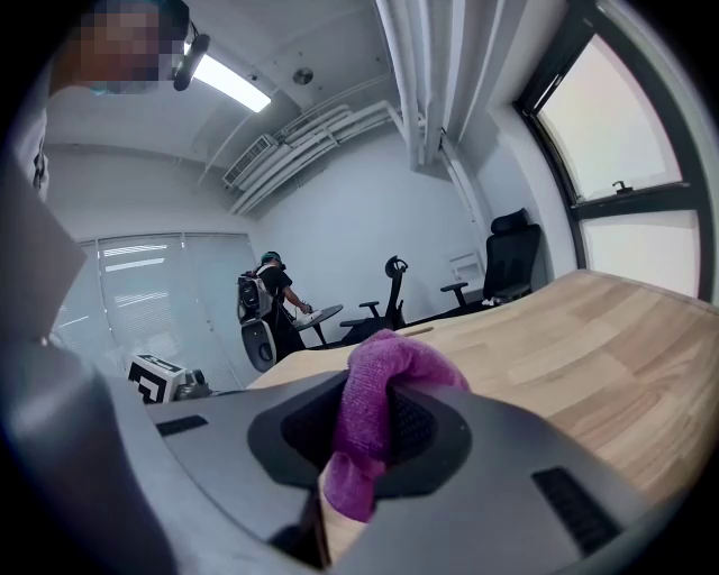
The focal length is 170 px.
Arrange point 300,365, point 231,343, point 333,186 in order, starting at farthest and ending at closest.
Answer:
point 333,186 > point 231,343 > point 300,365

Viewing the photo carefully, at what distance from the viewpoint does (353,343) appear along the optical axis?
1.528 meters

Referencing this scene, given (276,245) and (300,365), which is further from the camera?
(276,245)

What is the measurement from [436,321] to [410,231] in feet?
5.402

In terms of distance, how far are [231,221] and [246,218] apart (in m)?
0.306

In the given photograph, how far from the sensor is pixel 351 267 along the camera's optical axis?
2262 millimetres

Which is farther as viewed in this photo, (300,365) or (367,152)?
(367,152)

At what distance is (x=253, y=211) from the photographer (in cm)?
257.4

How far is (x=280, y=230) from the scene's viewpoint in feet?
8.161

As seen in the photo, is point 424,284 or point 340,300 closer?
point 424,284

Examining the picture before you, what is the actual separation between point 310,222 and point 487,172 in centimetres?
221.3

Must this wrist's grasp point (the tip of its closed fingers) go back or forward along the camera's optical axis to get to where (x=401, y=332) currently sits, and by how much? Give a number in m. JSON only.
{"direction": "forward", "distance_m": 0.500}

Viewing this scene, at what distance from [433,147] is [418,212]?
751 millimetres

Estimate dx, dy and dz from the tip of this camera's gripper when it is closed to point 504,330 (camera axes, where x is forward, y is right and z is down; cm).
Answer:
(24.0, 36.0, 5.1)

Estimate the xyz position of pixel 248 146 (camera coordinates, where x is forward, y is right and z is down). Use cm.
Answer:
(173.0, -164.6, -205.0)

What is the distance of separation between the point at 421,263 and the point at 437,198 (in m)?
0.822

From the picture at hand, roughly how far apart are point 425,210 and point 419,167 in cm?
56.5

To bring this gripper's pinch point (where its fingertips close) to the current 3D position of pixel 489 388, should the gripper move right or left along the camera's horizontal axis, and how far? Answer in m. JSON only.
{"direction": "right", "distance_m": 0.222}

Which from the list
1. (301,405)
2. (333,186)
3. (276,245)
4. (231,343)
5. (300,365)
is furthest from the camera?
(276,245)

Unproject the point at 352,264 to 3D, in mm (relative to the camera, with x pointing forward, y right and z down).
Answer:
(2248, -152, -331)

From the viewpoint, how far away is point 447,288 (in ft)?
4.120

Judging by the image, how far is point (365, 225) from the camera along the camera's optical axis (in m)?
2.110

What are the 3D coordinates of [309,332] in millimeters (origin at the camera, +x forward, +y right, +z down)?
(2555, -848, 688)

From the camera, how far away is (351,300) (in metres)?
2.348

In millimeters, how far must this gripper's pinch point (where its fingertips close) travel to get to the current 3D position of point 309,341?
2742

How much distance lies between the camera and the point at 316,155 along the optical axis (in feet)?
6.096

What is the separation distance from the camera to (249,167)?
1.701 metres
